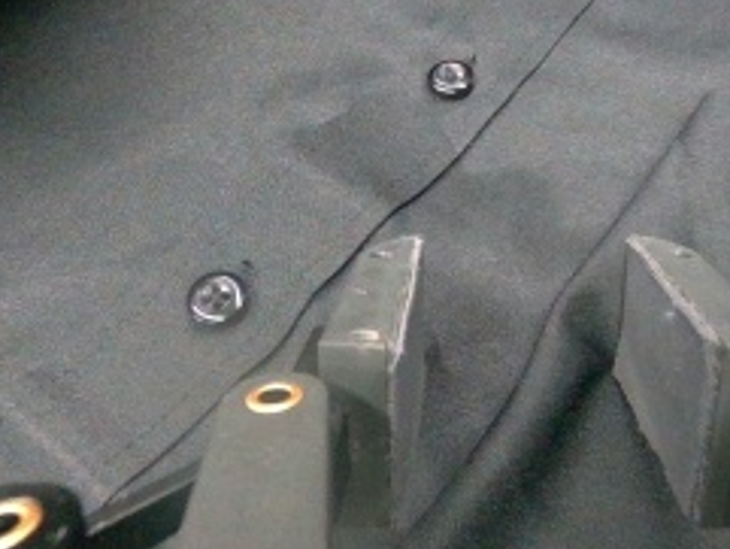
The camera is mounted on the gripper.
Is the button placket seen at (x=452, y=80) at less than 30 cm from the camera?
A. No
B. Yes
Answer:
B
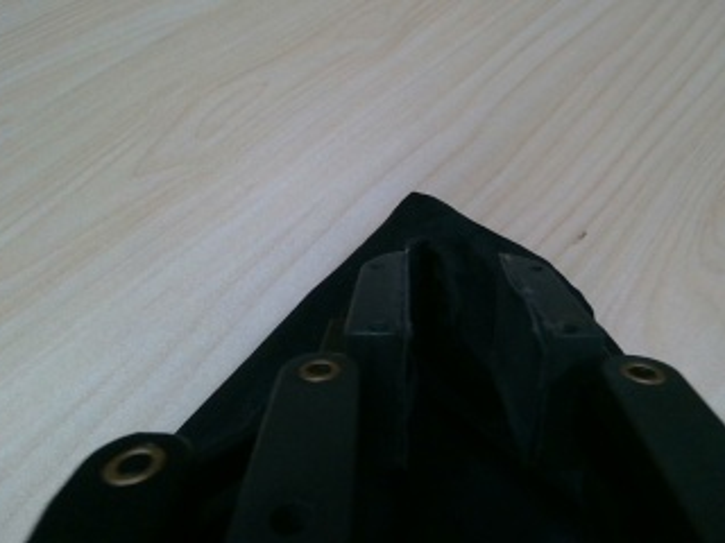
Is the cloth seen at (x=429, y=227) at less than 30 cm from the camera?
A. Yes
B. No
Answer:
A
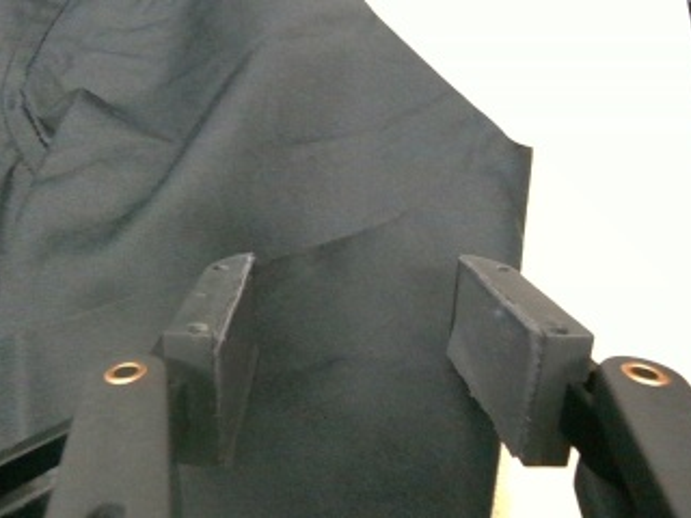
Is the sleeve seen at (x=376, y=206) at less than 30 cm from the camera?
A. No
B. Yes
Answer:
B
